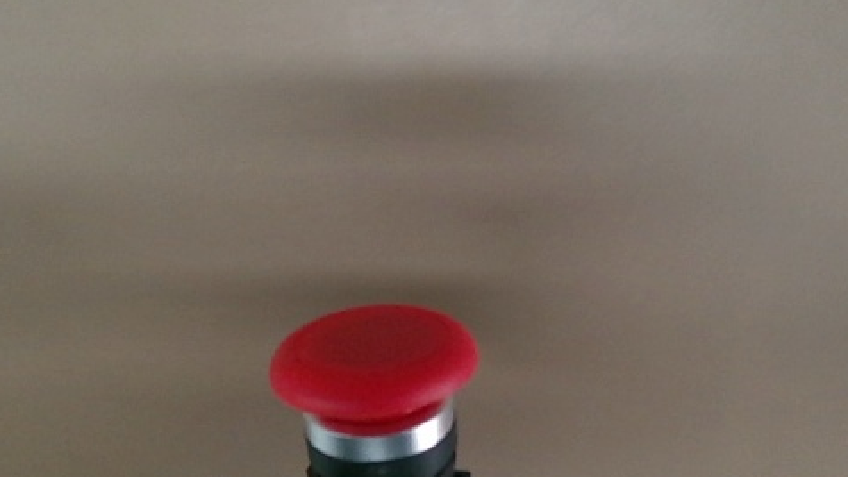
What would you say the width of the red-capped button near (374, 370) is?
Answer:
3.8 cm
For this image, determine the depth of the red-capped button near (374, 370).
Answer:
12.4 cm
